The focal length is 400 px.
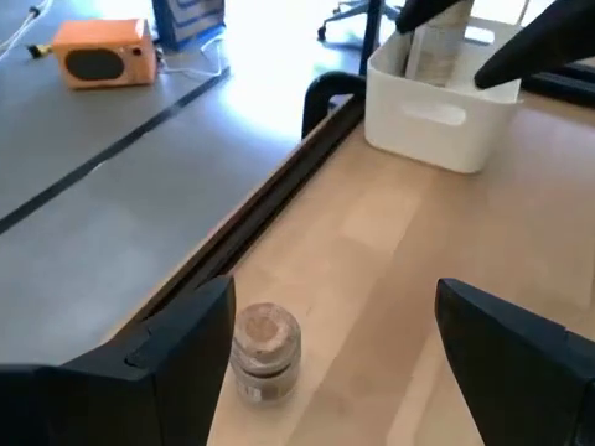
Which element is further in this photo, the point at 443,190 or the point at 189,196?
the point at 189,196

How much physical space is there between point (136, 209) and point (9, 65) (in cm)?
162.0

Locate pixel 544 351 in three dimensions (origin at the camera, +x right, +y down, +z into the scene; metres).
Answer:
(0.041, 0.021, 0.067)

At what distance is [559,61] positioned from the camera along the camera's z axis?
0.703ft

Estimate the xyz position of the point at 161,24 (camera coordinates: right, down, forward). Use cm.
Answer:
(-86.1, -126.0, 252.2)

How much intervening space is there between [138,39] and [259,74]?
0.687 metres

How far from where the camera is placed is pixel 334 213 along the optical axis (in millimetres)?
349

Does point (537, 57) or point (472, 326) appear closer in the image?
point (472, 326)

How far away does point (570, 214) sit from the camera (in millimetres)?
358

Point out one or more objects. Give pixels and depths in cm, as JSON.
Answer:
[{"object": "small spice jar", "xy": [264, 353], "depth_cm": 20.4}]

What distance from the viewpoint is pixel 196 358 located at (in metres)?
0.075

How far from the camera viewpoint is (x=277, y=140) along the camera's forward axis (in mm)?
1928

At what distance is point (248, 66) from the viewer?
96.93 inches

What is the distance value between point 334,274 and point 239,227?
83 millimetres

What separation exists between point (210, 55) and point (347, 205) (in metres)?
2.508

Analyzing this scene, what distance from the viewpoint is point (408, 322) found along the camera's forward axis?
0.279m

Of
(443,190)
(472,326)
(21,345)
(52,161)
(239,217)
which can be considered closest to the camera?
(472,326)

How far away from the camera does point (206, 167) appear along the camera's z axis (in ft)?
5.781
